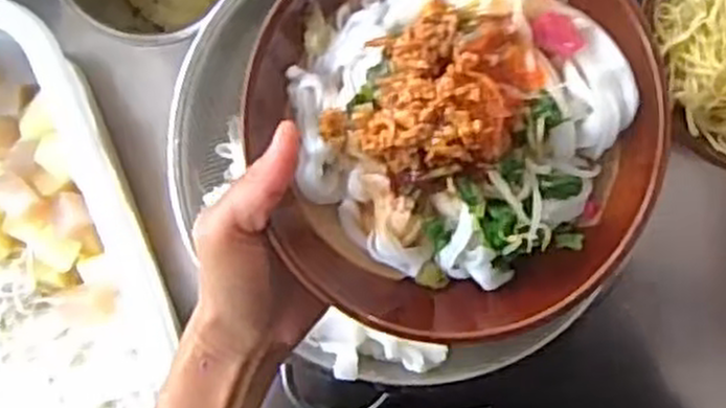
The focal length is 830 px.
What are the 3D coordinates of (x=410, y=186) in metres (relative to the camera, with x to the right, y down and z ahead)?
(0.022, -0.008, 0.361)

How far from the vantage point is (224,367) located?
395 millimetres

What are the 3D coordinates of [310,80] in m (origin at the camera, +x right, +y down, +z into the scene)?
(-0.022, -0.055, 0.372)

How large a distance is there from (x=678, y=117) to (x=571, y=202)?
0.185 metres

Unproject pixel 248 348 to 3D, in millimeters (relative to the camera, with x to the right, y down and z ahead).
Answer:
(-52, 68, 394)

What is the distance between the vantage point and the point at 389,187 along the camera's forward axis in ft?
1.198

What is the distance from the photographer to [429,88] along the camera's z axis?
33.9 centimetres

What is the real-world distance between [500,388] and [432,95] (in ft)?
1.011

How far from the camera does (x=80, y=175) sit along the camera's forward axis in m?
0.483

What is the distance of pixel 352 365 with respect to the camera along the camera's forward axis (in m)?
0.508

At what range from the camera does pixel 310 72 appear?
0.373m

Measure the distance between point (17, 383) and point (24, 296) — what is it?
0.187 feet

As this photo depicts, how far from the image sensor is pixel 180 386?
39.2 centimetres

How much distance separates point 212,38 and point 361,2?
0.137 meters

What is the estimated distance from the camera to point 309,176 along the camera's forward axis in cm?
37.9

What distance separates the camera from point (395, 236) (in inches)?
14.66
